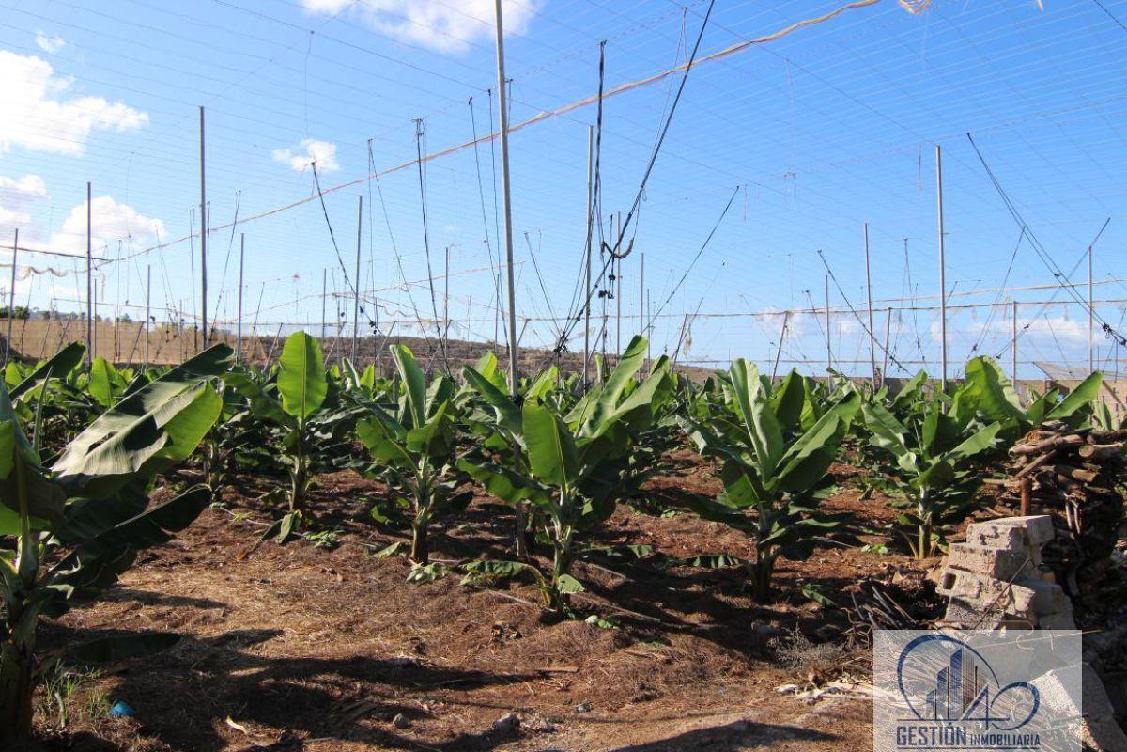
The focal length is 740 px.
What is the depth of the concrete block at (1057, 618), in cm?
448.8
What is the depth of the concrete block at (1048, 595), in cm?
446.9
